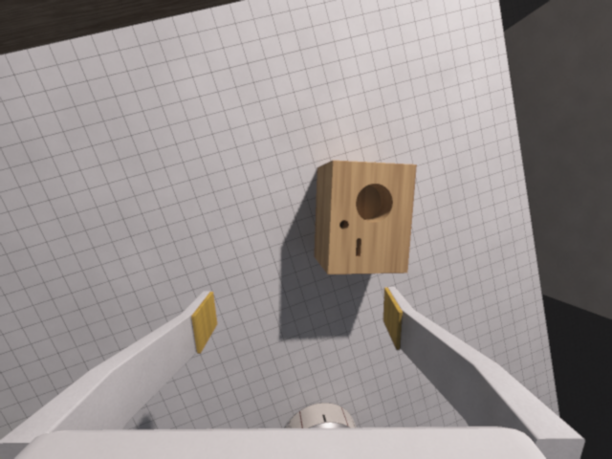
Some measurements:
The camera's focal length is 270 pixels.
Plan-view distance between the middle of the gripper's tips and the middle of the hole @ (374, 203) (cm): 9 centimetres
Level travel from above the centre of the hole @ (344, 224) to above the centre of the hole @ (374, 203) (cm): 3 centimetres
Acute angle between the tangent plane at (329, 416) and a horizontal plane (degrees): 90°
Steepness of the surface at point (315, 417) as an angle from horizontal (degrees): 90°
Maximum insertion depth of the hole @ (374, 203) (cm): 2 centimetres
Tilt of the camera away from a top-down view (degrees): 12°
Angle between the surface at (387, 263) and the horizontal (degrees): 0°
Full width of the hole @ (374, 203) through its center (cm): 3 centimetres
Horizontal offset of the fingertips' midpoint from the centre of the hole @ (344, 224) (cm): 6 centimetres
